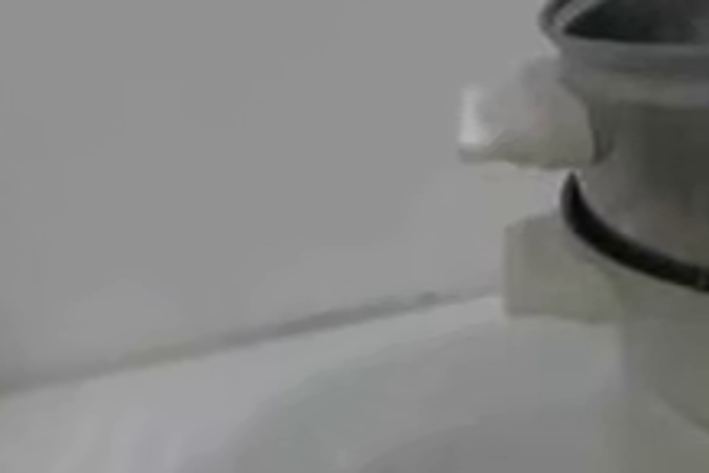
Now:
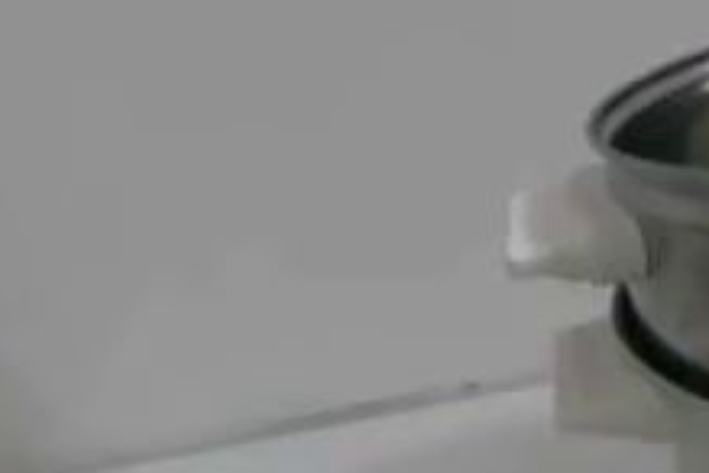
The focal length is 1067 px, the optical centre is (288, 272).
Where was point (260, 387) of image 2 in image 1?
[218, 298]
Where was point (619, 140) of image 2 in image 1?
[572, 29]
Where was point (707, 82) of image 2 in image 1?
out of view
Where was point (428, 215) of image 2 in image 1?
[386, 126]
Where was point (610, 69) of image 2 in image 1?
out of view
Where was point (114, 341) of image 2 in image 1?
[73, 253]
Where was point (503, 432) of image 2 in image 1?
[457, 339]
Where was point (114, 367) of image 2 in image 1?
[73, 279]
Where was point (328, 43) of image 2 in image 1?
out of view
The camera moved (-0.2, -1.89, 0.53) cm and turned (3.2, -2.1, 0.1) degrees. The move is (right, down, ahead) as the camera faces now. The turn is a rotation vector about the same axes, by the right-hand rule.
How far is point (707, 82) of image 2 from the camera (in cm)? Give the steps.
Match in image 1: out of view, so can't triangulate
Estimated depth ≈ 44.6 cm
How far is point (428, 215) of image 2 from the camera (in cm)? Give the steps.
Match in image 1: (386, 126)
Lens distortion: small
Corrected for the turn = (386, 126) rotated by (-3.2, 2.1, -0.1) degrees = (425, 186)
Disparity in y = 186 - 215 = -29 px
Pixels from centre = 186 - 272 = -86 px
Depth = (focal length · move down - pixels from centre · move ahead) / disparity = (1067 · (-1.89) - (-86) · 0.53) / (-29) = (-2016.63 - (-45.58)) / (-29) = -1971.05 / (-29) = 68.0 cm
